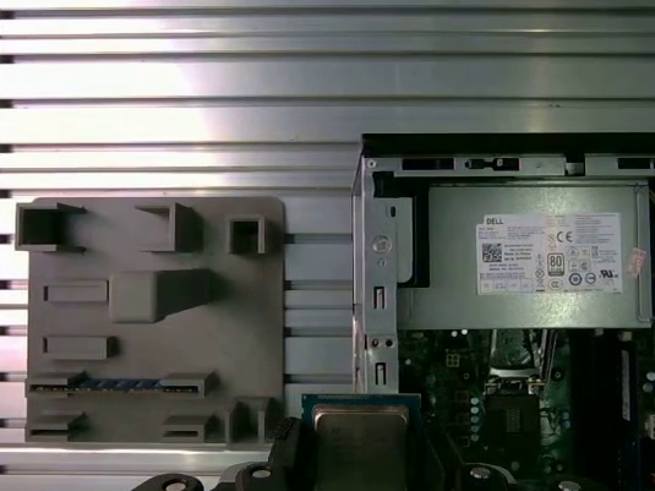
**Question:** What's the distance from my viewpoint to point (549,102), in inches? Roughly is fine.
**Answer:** 16 inches.

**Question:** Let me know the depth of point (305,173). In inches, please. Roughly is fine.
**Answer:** 17 inches.

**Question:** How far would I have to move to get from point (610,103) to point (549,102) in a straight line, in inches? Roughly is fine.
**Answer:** 2 inches.

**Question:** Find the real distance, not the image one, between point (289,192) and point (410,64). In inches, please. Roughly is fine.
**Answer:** 6 inches.

